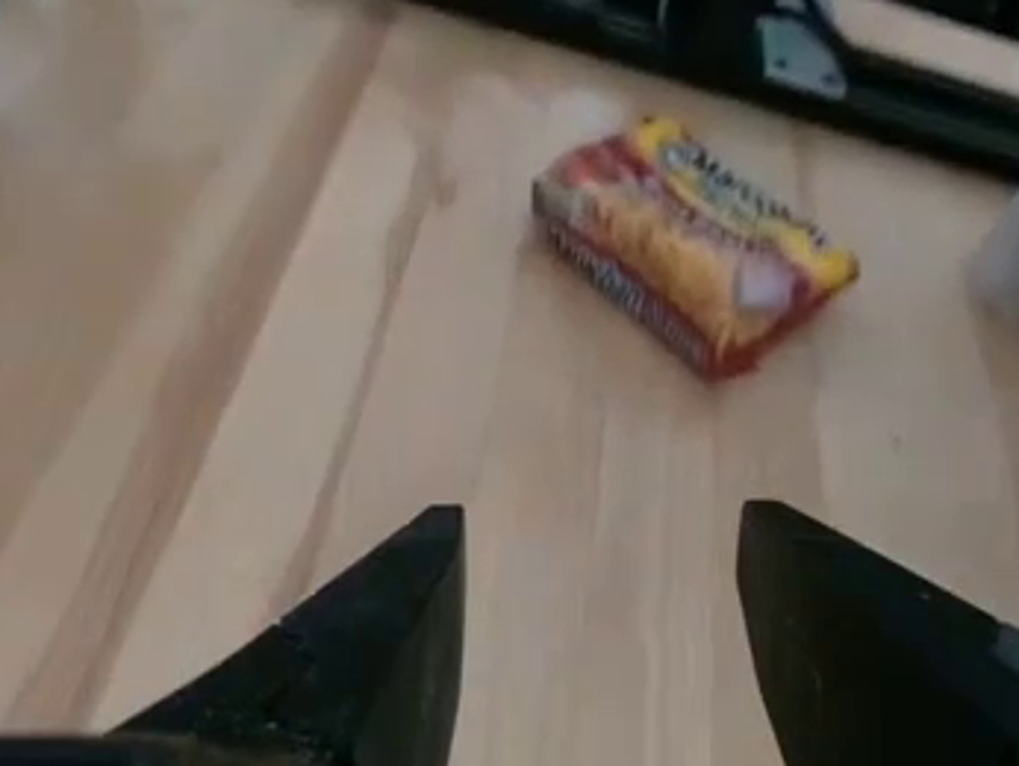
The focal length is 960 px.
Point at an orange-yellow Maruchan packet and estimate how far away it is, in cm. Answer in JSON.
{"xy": [696, 251], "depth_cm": 39.7}
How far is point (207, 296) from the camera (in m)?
0.37
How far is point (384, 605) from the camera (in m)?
0.08
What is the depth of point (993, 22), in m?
2.54
